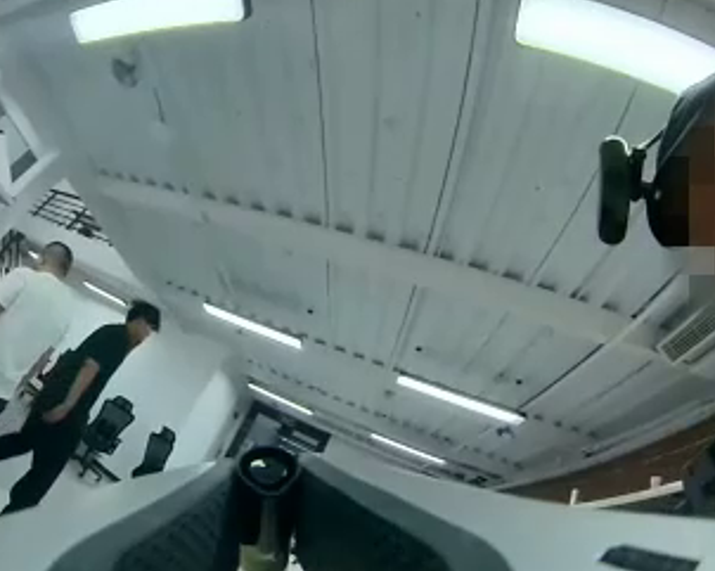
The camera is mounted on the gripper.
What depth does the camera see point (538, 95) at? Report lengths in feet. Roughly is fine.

5

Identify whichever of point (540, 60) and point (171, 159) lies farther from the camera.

point (171, 159)

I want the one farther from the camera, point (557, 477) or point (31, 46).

point (557, 477)

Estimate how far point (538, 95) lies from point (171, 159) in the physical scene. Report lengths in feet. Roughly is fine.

8

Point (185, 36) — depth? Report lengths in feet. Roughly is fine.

5

